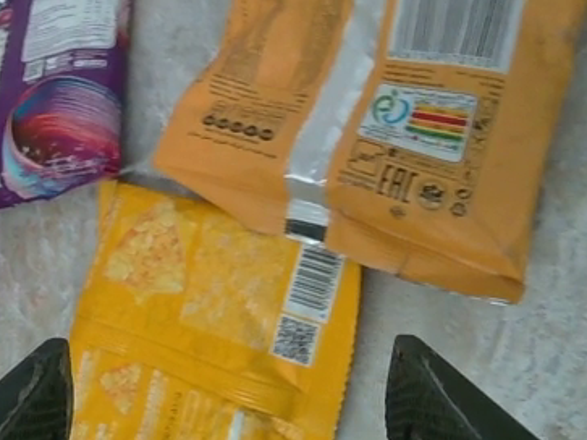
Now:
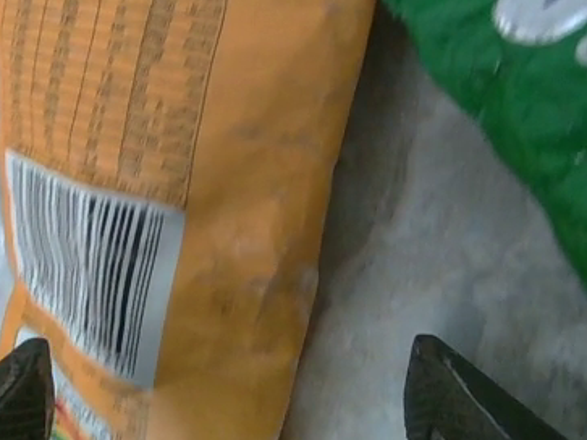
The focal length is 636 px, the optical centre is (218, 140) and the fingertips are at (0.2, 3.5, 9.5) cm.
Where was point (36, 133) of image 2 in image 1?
out of view
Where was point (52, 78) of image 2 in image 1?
out of view
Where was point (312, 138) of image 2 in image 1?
out of view
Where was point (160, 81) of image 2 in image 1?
out of view
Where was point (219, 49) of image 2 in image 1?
out of view
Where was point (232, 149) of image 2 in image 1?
out of view
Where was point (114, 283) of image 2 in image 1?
[487, 27]
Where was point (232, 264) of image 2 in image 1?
[546, 23]
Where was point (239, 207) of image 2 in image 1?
out of view
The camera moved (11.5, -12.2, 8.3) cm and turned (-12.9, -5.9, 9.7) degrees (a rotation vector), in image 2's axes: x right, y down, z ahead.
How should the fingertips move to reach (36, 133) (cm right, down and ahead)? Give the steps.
Match in image 1: out of view, so can't triangulate
Depth by eye: about 11.2 cm
Right of the camera = (x - centre x) * depth / focal length = (36 - 218) * 11.2 / 636 = -3.2 cm
Down from the camera = (y - centre y) * depth / focal length = (133 - 140) * 11.2 / 636 = -0.1 cm
Offset = (right, down, depth) - fingertips = (-3.2, -0.1, 11.2) - (0.2, 3.5, 9.5) = (-3.4, -3.6, 1.7) cm
Is that point where the fingertips would close? no
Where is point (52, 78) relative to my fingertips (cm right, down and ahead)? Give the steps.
Match in image 1: out of view, so can't triangulate
Depth by eye: about 10.8 cm
Right of the camera = (x - centre x) * depth / focal length = (52 - 218) * 10.8 / 636 = -2.8 cm
Down from the camera = (y - centre y) * depth / focal length = (78 - 140) * 10.8 / 636 = -1.1 cm
Offset = (right, down, depth) - fingertips = (-2.8, -1.1, 10.8) - (0.2, 3.5, 9.5) = (-3.0, -4.6, 1.3) cm
Is that point where the fingertips would close? no
